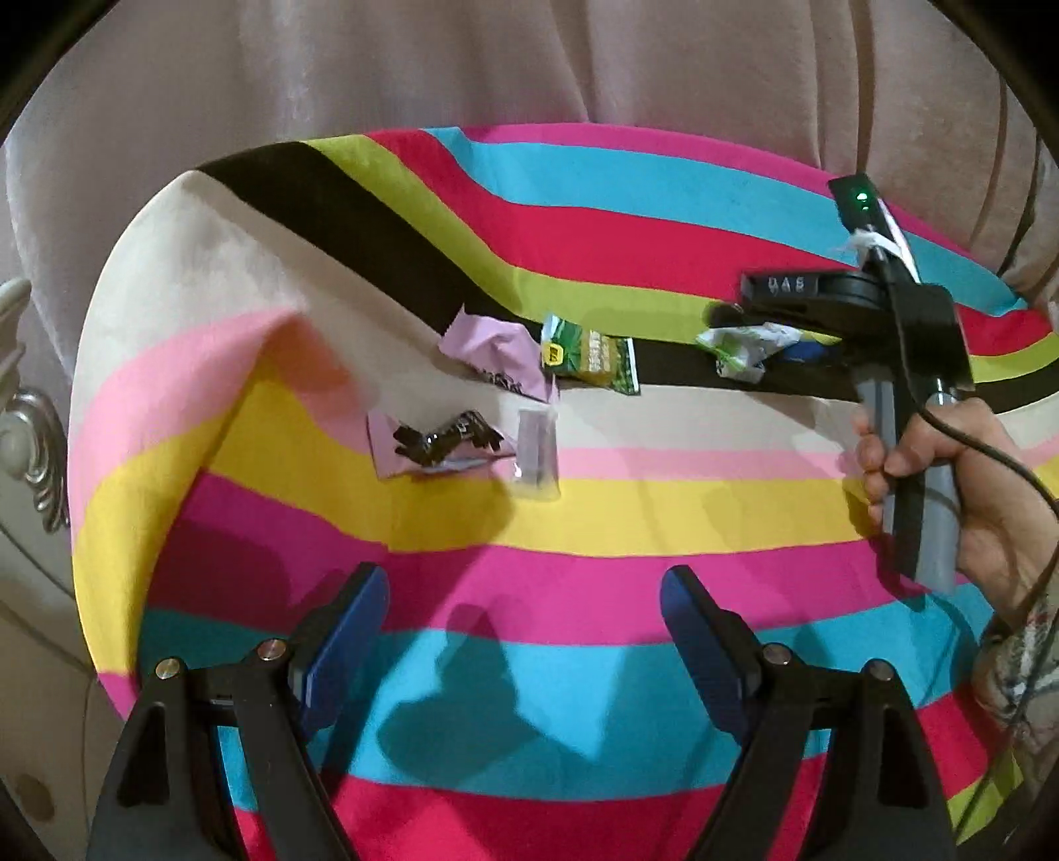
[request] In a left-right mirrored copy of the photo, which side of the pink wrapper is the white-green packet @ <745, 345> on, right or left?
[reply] Left.
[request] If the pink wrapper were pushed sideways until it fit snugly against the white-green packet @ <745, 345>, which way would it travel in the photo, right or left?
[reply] Right.
